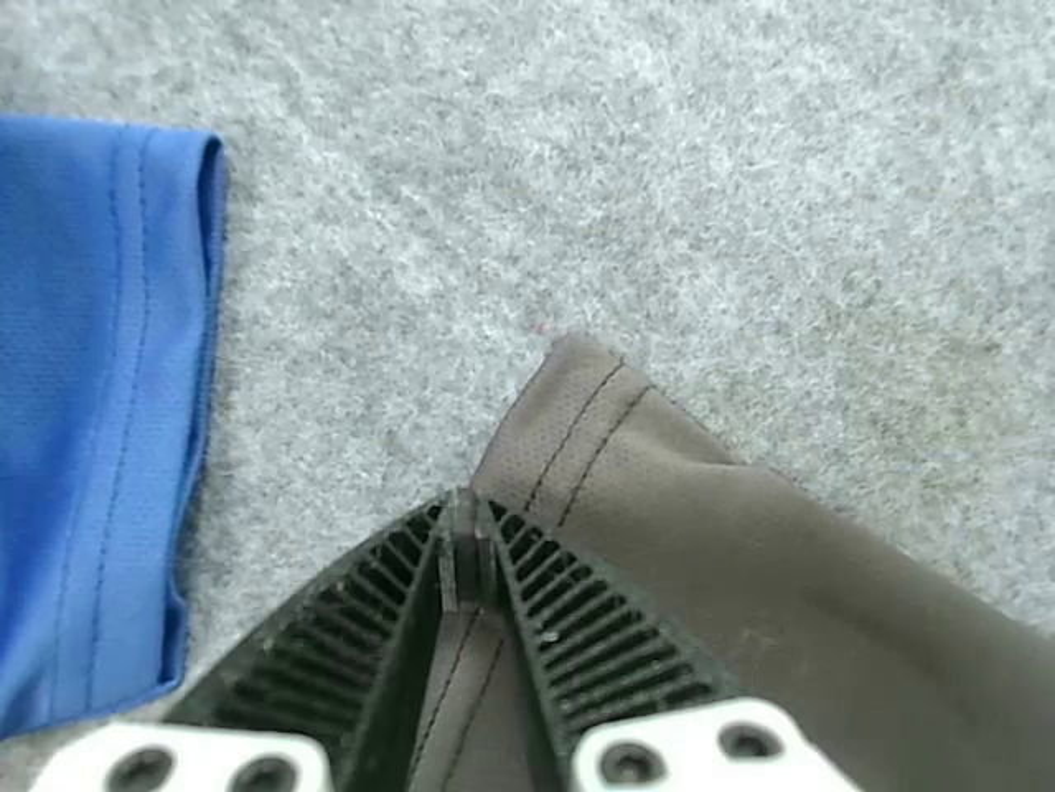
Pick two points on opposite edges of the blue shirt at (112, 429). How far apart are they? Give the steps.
True size ≈ 10.3 cm
Endpoints: (112, 124), (112, 711)
Size in pixels = 711 - 124 = 587 px
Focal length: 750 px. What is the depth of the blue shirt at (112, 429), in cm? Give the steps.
Depth = focal length × true size / size in pixels = 750 × 10.3 / 587 = 13.2 cm
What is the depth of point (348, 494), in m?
0.143
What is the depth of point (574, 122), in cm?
14.8
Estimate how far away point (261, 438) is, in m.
0.142
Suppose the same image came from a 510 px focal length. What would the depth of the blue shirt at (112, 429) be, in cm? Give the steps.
Depth = focal length × true size / size in pixels = 510 × 10.3 / 587 = 8.9 cm
